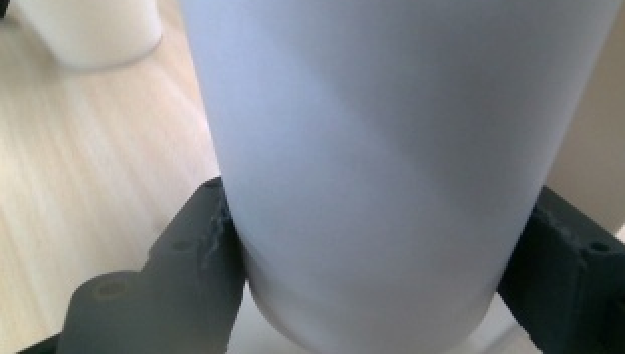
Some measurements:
Q: Straight-line distance, the lowest cup at column 376, row 139 to the surface at column 157, row 155 in inches? Reply in plain English.
A: It's about 5.9 inches.
Q: depth from camera for the lowest cup at column 376, row 139
Answer in inches. Reply in plain English.
A: Approximately 1.9 inches.
Q: The surface at column 617, row 262 vs the surface at column 61, row 155: is the first one farther from the camera? Answer yes or no.
A: no
Q: Which is further off, the surface at column 250, row 190 or the surface at column 157, row 155? Reply in plain English.
A: The surface at column 157, row 155, I'd say.
Q: Find the depth of the surface at column 581, row 324. Answer in inches. Reply in plain English.
A: The camera is 2.7 inches from the surface at column 581, row 324.
